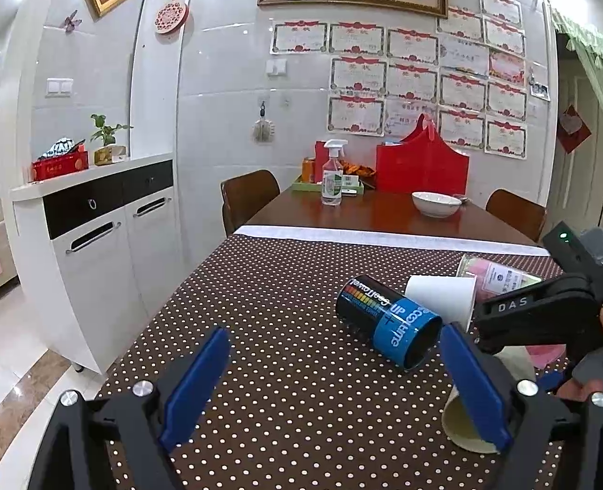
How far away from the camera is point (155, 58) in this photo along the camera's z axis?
1274 millimetres

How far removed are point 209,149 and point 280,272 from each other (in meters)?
1.219

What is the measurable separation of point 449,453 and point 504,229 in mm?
840

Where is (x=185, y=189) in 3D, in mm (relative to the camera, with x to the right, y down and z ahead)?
(-674, -317, 1565)

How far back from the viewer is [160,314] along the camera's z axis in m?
0.355

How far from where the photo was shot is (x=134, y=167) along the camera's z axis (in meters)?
1.149

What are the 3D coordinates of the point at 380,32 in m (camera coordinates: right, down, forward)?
(0.358, -1.058, 1.121)

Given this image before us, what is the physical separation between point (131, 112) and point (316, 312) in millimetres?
1719

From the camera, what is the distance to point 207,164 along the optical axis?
1.494 m

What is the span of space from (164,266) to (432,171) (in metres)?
1.428

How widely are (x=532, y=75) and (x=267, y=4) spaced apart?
1497mm

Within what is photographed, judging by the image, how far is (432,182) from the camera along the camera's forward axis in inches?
45.99

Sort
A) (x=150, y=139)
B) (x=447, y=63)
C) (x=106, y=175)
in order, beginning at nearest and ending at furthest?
(x=106, y=175), (x=447, y=63), (x=150, y=139)

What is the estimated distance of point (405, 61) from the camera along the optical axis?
1161 millimetres

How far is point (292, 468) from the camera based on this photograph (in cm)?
17.3

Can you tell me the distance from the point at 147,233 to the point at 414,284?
133.2 cm

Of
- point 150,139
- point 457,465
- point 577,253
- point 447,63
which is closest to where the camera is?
point 577,253

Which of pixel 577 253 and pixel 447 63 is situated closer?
pixel 577 253

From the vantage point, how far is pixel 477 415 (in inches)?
2.65

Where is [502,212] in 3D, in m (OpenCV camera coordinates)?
(0.892, -0.150, 1.073)

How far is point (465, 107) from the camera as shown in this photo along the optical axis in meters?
1.187

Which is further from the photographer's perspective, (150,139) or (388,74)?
(150,139)

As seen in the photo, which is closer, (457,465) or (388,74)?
(457,465)
